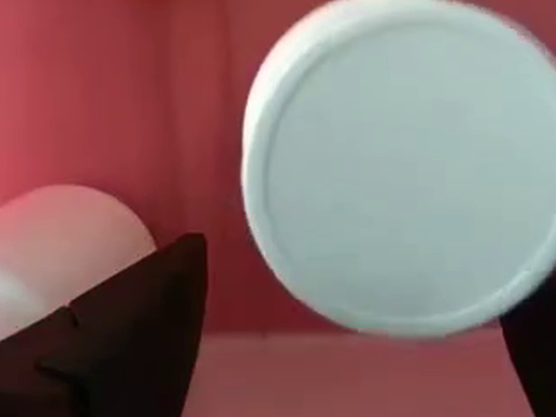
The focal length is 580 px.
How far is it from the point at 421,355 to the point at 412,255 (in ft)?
0.302

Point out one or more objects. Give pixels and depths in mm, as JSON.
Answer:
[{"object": "white-capped bottle", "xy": [414, 161], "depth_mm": 58}]

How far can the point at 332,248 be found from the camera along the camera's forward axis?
6.1cm

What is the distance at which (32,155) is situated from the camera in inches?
5.29

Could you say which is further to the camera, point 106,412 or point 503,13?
point 503,13

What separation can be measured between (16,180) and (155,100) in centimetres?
3.8

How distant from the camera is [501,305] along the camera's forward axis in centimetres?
6.2

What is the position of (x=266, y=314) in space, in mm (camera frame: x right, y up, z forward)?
(-3, -25, 142)

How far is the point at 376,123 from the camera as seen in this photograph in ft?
0.188

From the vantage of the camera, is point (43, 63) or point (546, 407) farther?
point (43, 63)

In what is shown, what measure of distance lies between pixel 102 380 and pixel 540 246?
0.049 meters

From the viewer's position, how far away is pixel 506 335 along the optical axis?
10.1cm

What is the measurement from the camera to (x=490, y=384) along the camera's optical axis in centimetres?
14.5

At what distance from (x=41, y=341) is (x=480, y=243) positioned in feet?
0.164

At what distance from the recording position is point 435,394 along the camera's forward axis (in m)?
0.147

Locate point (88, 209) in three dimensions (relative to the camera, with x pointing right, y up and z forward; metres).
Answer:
(-0.040, 0.000, 0.123)

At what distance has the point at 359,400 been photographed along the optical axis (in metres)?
0.148

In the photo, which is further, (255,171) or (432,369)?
(432,369)
